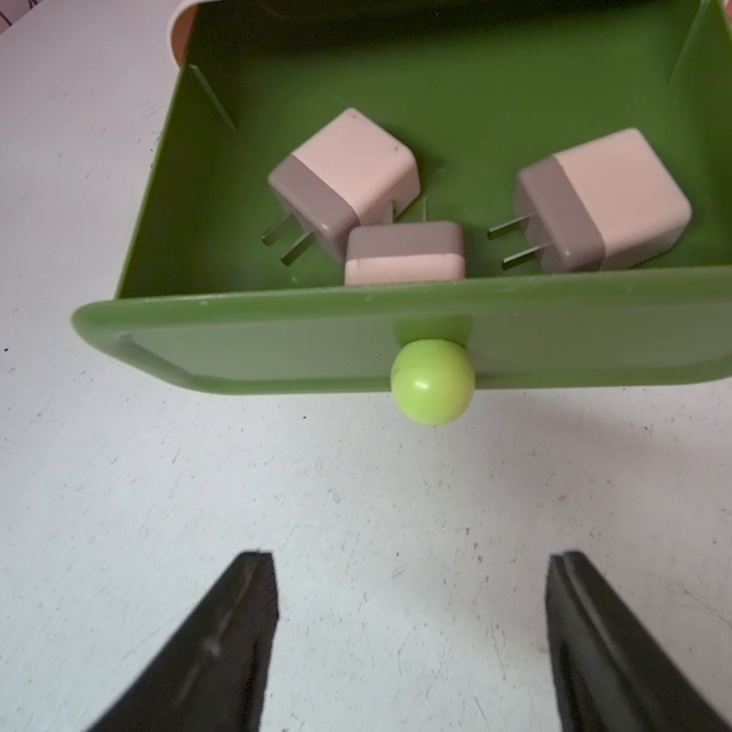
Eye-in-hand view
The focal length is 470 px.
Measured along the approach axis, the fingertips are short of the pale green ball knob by four centimetres.
